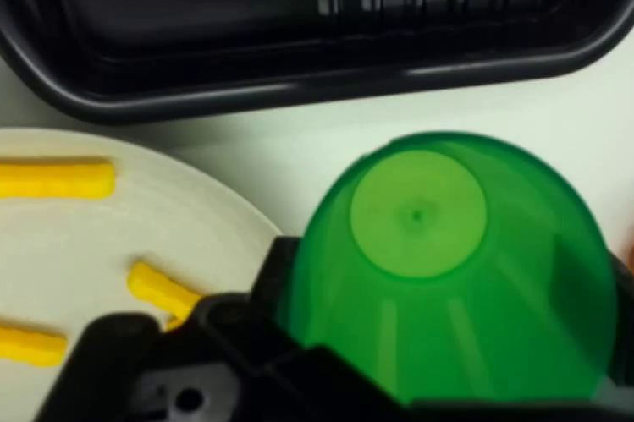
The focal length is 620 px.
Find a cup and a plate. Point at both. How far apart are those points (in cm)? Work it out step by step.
Cup: pixel (440, 334), depth: about 16.0 cm
Plate: pixel (51, 253), depth: about 29.3 cm
Difference in the image plane: about 15.5 cm
Depth difference = 29.3 - 16.0 = 13.3 cm
Total distance = sqrt(difference in the image plane^2 + depth difference^2) = sqrt(15.5^2 + 13.3^2) = 20.4 cm
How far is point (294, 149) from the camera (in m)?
0.279
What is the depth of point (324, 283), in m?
0.154
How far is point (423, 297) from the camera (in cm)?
16.4
